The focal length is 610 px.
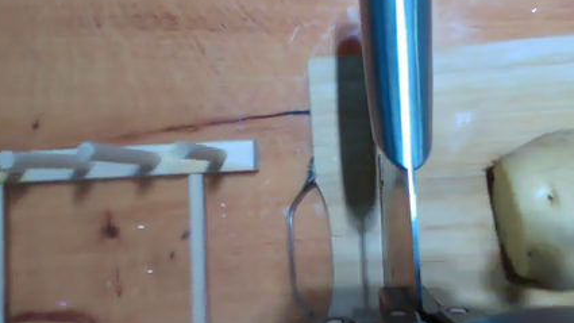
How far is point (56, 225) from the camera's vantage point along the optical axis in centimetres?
41.0

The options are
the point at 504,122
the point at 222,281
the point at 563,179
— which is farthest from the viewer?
the point at 222,281

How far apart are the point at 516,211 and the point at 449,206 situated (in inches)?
2.17

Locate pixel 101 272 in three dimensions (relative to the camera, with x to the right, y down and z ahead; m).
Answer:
(-0.121, 0.073, 0.405)

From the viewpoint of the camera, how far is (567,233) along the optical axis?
11.96 inches

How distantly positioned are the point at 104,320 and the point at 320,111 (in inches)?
7.72

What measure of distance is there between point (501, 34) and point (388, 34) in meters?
0.230

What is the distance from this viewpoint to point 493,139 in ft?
1.213

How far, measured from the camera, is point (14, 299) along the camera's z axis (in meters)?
0.410

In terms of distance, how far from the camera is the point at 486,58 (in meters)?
0.372

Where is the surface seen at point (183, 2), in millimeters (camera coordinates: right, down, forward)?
(-69, -106, 410)

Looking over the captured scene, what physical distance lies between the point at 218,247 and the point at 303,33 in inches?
5.96

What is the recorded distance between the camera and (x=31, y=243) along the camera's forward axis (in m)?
0.411

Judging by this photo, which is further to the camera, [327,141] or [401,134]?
[327,141]

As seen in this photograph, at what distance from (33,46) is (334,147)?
21.6cm

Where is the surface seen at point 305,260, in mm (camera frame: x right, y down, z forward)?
(12, 64, 393)

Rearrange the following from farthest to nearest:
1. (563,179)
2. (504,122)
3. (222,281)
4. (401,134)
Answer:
1. (222,281)
2. (504,122)
3. (563,179)
4. (401,134)

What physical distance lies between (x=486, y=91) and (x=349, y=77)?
3.33 inches

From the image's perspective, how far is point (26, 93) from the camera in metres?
0.417

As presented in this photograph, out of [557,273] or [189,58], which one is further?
[189,58]

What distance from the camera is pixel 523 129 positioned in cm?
36.8

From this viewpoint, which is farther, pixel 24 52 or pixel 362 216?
pixel 24 52

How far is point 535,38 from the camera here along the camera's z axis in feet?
1.265
